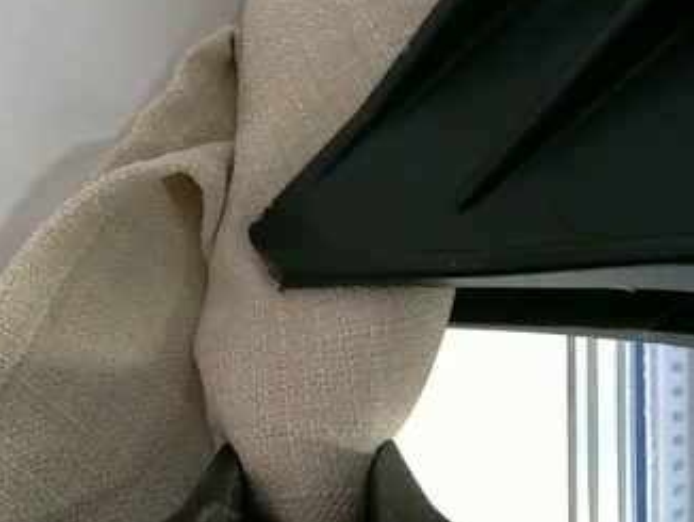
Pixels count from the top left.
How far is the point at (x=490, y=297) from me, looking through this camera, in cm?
Seen from the camera, the point at (x=490, y=297) lies at a depth of 15.3 centimeters.
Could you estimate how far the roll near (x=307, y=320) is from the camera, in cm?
The roll near (x=307, y=320) has a depth from the camera of 13.7 centimeters.
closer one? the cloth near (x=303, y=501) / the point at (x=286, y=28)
Weighing the cloth near (x=303, y=501) against the point at (x=286, y=28) for camera distance, the nearer is the cloth near (x=303, y=501).
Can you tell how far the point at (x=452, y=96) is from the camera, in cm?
Along the camera's viewing axis, the point at (x=452, y=96) is 13.2 centimeters out.
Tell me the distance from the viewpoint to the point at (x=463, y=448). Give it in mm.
Seen from the camera, the point at (x=463, y=448) lies at a depth of 227 millimeters.
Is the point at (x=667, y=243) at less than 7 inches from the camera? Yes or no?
Yes.
